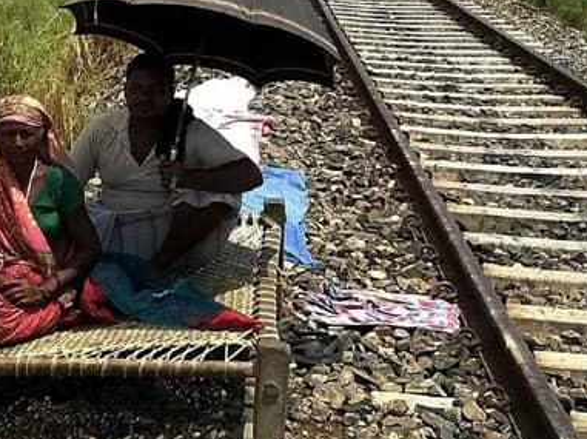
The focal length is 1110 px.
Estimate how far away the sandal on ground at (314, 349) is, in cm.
439.5
